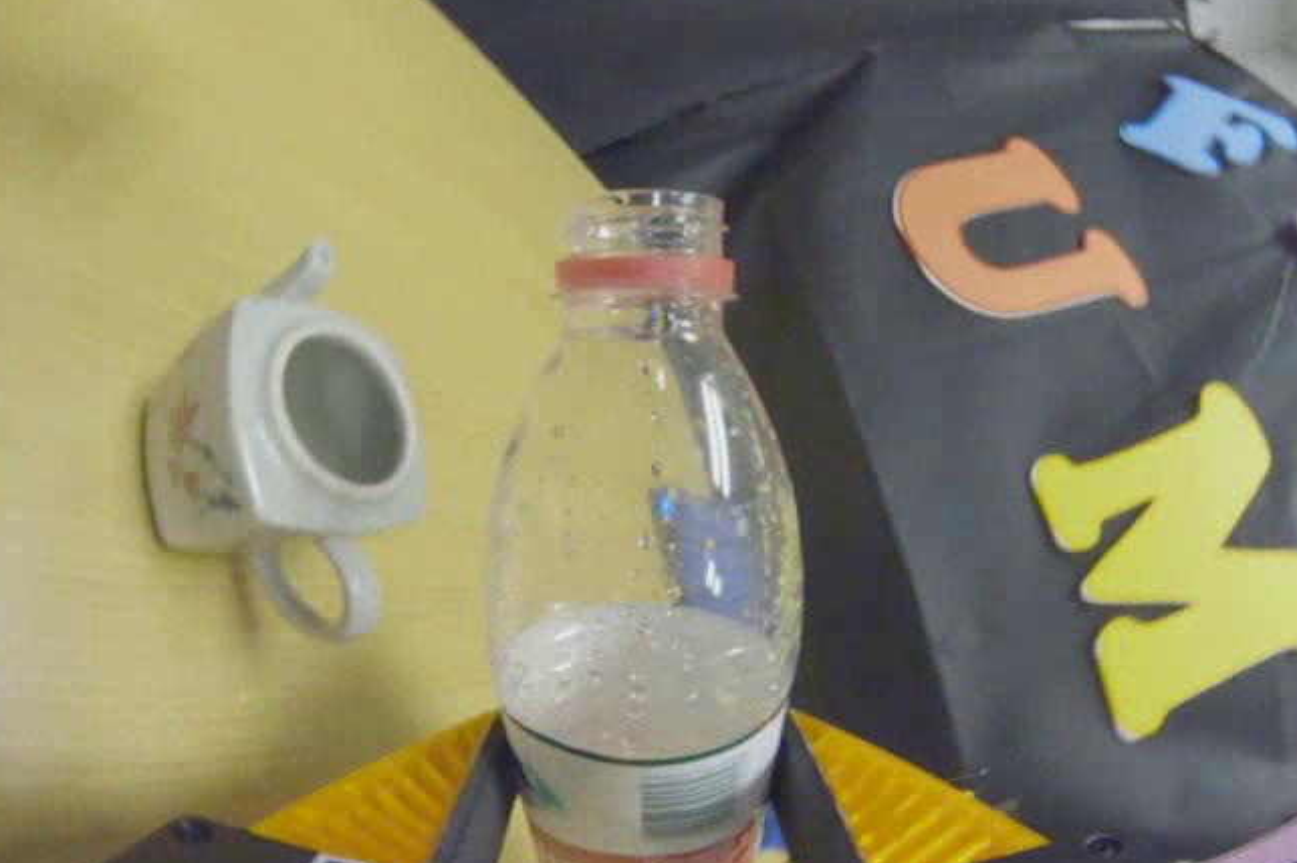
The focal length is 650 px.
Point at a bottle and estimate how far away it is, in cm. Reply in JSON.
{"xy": [646, 561], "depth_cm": 9.9}
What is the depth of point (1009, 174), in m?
0.80
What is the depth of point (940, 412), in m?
0.69
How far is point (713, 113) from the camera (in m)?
1.02
